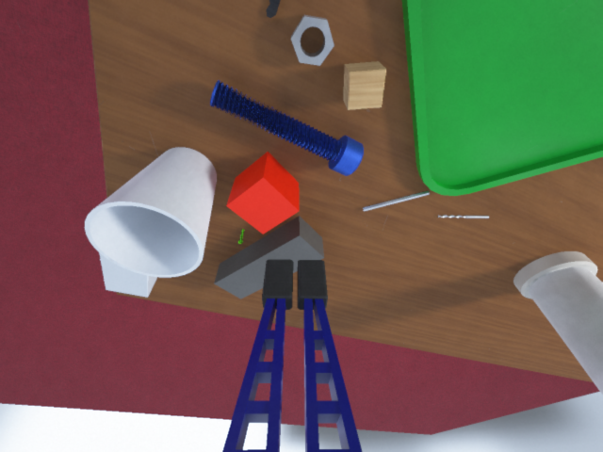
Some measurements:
### Does reaching the cup mean moving the hand left or right? Reply in plain English.
Confirmed: left.

### What's the remaining forward stroke to the bolt located at (291, 130)? Reply in plain English.
6 inches in the pointing direction.

### Give the horizontal offset in the image from the fingertips to the cube located at (364, 85). Reply in plain English.
Looks like 2 inches right.

### Is the separation between the block located at (265, 194) and the tool tip below 2.4 inches? Reply YES or NO.
NO

### Estimate the left/right move needed to align the gripper with the drill bit located at (464, 217). Reply in plain English.
Just about 8 inches right.

### To get my fingers lined up with the block located at (273, 245), which way and how far do I move sideways? Reply in plain English.
Something like 1 inch left.

### Should the hand be moved left or right to match up with the nut? Reply in plain English.
Right, judging by the image.

